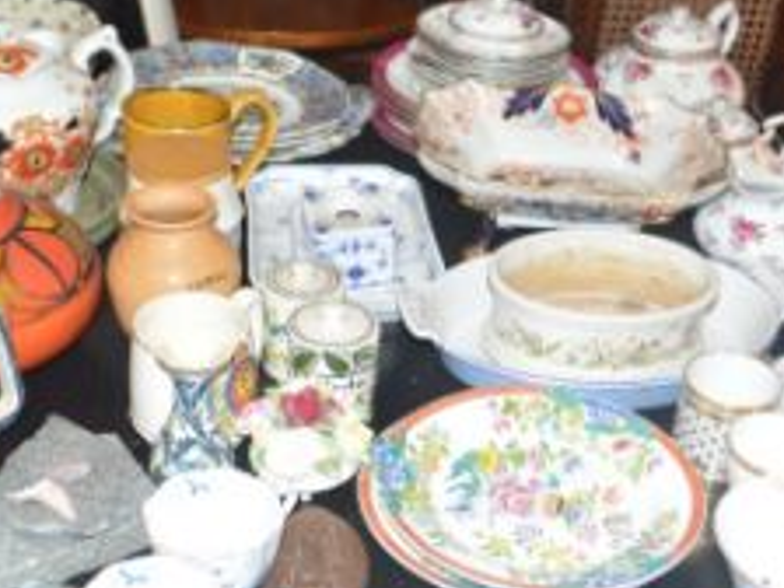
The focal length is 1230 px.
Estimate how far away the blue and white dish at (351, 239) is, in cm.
139.9
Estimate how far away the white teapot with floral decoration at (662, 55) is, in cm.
155.6
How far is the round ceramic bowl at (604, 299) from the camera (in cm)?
121.7
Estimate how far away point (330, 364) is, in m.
1.09
